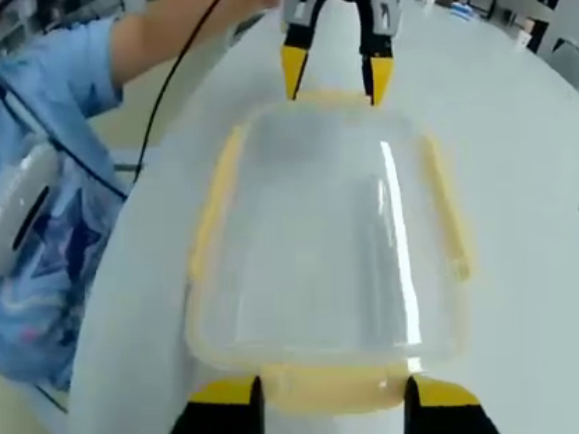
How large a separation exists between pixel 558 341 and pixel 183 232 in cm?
35.9

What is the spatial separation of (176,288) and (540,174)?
0.463 meters

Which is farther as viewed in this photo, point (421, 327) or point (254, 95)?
point (254, 95)

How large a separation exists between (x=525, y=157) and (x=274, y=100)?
1.208ft

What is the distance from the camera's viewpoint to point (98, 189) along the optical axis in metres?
0.349

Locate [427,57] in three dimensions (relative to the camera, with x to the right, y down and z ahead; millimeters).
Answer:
(287, -367, 529)

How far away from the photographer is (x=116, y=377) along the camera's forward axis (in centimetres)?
17.1

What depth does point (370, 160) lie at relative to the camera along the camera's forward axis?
11.62 inches

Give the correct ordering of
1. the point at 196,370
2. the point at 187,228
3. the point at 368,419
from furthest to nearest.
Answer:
the point at 187,228 > the point at 196,370 > the point at 368,419

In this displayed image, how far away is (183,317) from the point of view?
0.659 ft

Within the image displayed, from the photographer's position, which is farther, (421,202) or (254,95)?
(254,95)

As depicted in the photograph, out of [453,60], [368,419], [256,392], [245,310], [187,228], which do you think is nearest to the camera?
[256,392]

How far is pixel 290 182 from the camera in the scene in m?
0.278

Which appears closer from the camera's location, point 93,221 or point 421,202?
point 421,202

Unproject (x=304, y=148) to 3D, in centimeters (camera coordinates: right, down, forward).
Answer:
(1.4, -7.4, 30.9)

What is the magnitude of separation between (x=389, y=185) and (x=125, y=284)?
0.851 feet

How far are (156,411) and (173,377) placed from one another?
0.097 ft

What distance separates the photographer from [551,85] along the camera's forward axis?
58.9 cm

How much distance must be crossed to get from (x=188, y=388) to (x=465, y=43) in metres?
1.035

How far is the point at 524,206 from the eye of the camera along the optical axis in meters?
0.259

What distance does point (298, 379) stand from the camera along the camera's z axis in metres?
0.104

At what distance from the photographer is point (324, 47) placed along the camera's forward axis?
524mm

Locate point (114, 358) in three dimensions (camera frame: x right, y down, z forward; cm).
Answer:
(-14.2, 10.3, 18.0)
